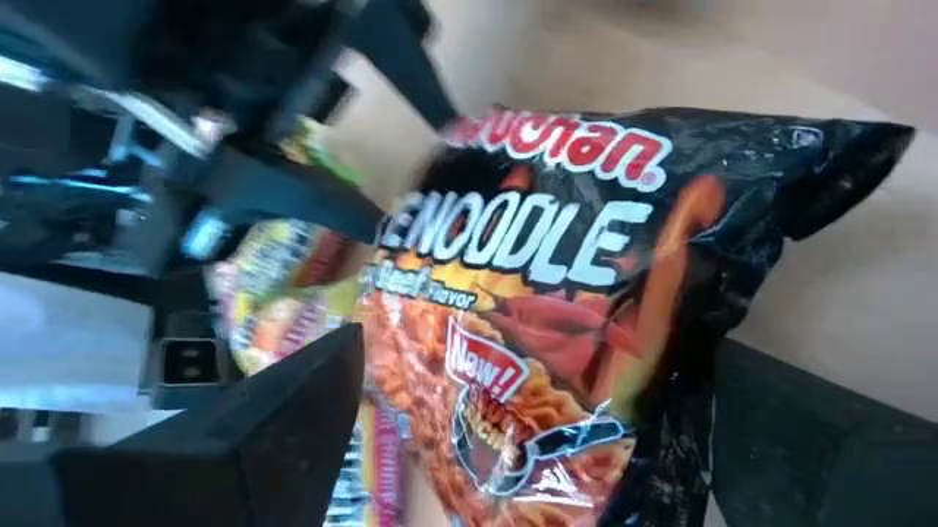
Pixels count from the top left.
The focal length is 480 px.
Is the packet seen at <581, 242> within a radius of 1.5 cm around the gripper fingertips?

no

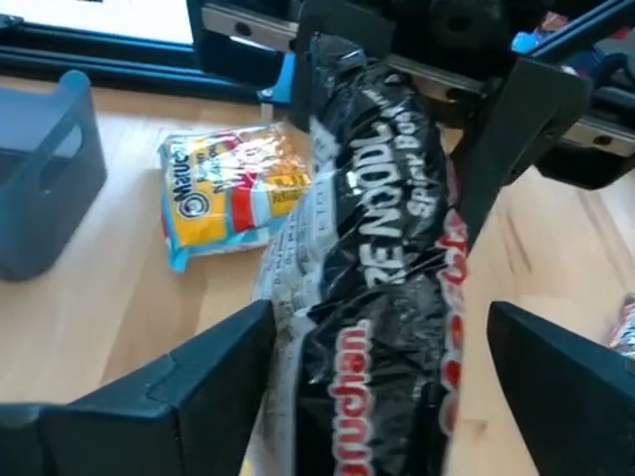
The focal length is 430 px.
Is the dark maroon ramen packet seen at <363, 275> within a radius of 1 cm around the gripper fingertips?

no

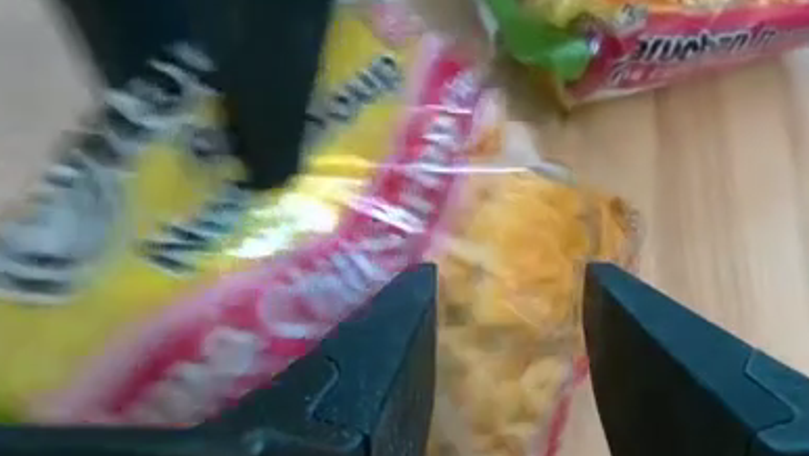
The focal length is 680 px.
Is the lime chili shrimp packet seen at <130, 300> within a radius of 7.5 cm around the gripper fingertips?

yes

